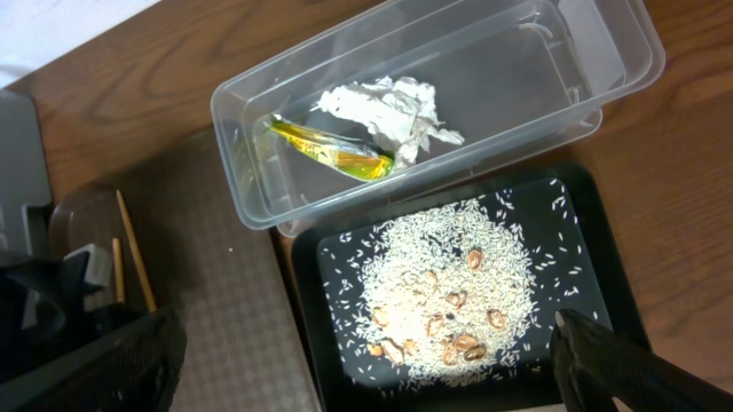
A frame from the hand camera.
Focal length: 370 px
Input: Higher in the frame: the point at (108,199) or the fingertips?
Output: the point at (108,199)
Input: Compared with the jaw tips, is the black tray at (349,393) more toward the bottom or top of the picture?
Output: bottom
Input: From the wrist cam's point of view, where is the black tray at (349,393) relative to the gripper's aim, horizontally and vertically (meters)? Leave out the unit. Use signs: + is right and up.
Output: (-0.015, -0.253)
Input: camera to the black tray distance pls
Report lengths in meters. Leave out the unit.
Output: 0.369
